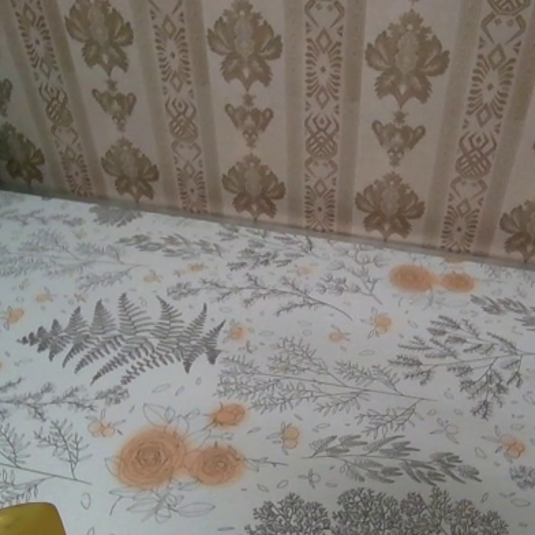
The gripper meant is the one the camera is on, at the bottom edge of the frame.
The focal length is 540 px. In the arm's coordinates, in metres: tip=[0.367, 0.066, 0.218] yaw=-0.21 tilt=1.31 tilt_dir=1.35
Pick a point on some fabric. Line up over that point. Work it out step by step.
Fabric: pixel (296, 441)
Where the gripper would land: below the picture
Gap right in the picture ≈ -0.013 m
Gap up in the picture ≈ 0.167 m
Picture right, in the arm's axes = (cos(yaw), sin(yaw)) = (cos(-0.21), sin(-0.21)) = (0.978, -0.208)
Picture up, in the arm's axes = (-sin(yaw), cos(yaw)) = (0.208, 0.978)
Move = gap right * picture right + gap up * picture up = -0.013 * (0.978, -0.208) + 0.167 * (0.208, 0.978) = (0.022, 0.166) m
Target = tip + move = (0.367, 0.066) + (0.022, 0.166) = (0.389, 0.232) m
Length of the move = sqrt(0.022^2 + 0.166^2) = 0.167 m
Already lined up (within 0.02 m)? 0.167 >= 0.02, so no
